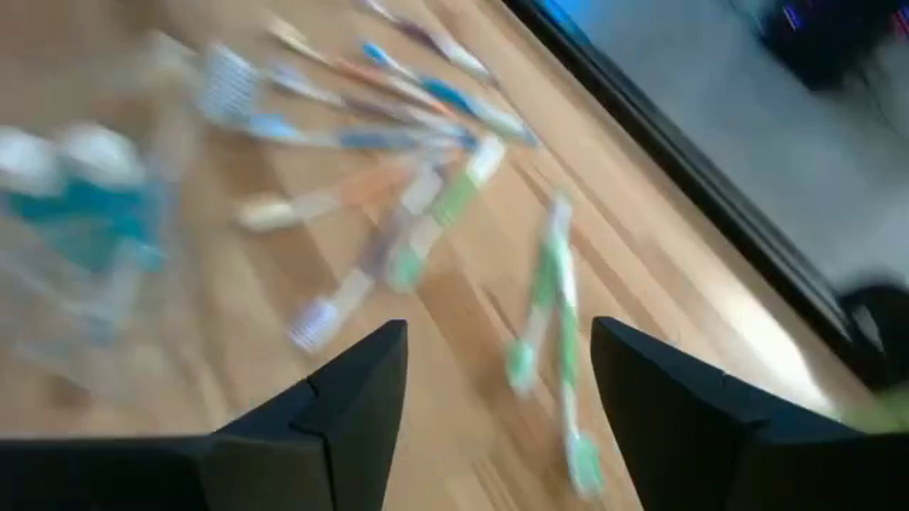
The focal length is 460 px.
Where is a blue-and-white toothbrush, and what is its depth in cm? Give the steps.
Pixel: (503, 122)
Edge pixels: (364, 51), (537, 140)
Size in pixels = sqrt((537 - 364)^2 + (140 - 51)^2) = 195 px
Real size: about 18.4 cm
Distance = focal length * real size / size in pixels = 460 * 18.4 / 195 = 43.4 cm
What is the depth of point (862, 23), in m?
2.128
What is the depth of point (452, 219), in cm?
35.6
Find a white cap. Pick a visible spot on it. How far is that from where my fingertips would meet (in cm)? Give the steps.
Where the fingertips would meet: at (508, 334), depth: about 10.9 cm
White cap: at (30, 165), depth: about 20.7 cm
Ahead = object depth - fingertip depth = 20.7 - 10.9 = 9.8 cm
Right of the fingertips: about -20.8 cm
Down from the fingertips: about -6.0 cm
Total distance = sqrt(ahead^2 + right^2 + down^2) = sqrt(9.8^2 + (-20.8)^2 + (-6.0)^2) = 23.8 cm
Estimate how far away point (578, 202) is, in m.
0.392
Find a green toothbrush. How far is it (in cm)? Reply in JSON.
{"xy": [405, 268], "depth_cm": 32.5}
